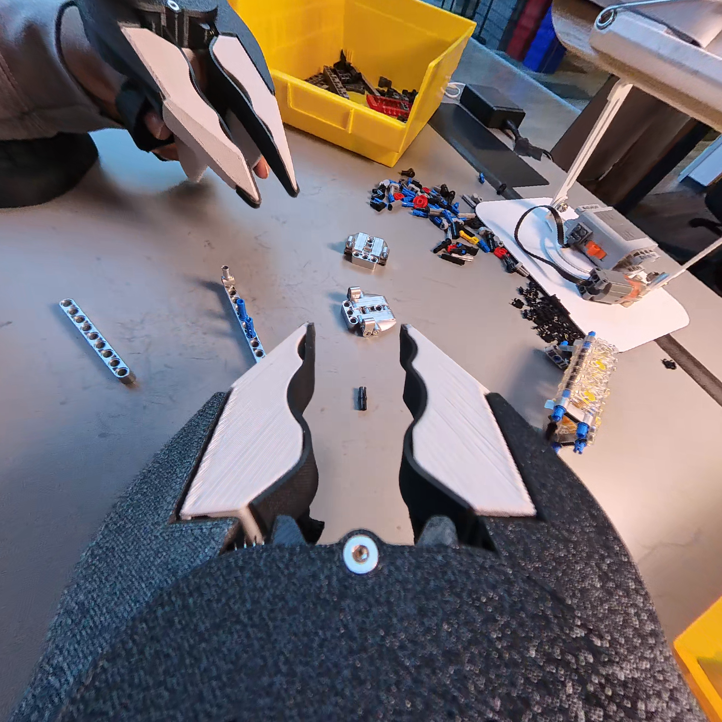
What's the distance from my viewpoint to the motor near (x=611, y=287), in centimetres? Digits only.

28.9

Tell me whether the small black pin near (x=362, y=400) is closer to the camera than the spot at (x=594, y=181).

Yep

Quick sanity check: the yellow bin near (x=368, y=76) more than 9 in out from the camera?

Yep

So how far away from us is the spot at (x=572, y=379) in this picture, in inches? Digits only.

8.1

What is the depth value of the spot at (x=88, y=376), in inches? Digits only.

6.9

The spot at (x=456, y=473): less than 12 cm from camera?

Yep

